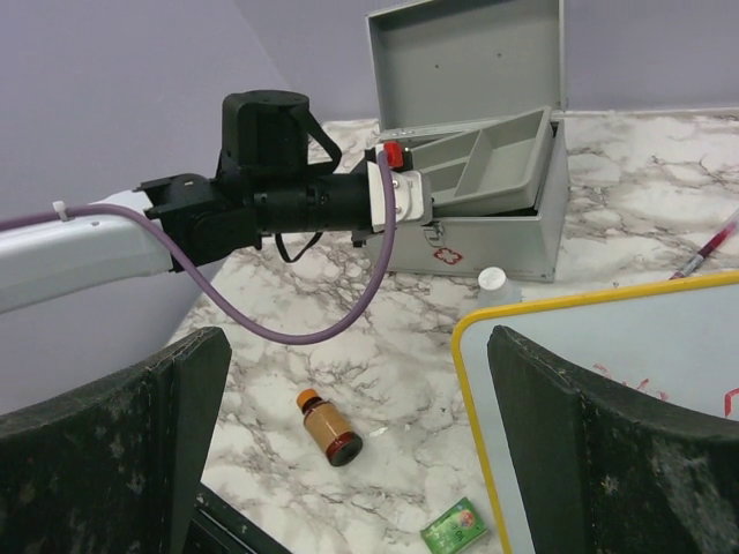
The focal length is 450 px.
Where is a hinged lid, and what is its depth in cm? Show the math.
Position in the image: (455, 62)
Opposite edges: (374, 71), (562, 49)
Span in the image = √((562 − 374)² + (71 − 49)²) = 189 px
Real span ≈ 24.7 cm
Distance from the camera = focal length × real span ÷ span in the image = 450 × 24.7 ÷ 189 = 58.8 cm
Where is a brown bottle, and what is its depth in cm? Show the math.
Position in the image: (325, 421)
Opposite edges: (300, 393), (352, 459)
Span in the image = √((352 − 300)² + (459 − 393)²) = 84 px
Real span ≈ 10.4 cm
Distance from the camera = focal length × real span ÷ span in the image = 450 × 10.4 ÷ 84 = 55.7 cm
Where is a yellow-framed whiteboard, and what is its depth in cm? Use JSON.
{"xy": [663, 339], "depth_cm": 26.2}
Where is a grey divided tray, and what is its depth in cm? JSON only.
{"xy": [486, 172], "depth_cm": 58.0}
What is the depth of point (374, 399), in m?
0.563
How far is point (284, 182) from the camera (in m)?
0.400
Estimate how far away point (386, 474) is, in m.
0.505
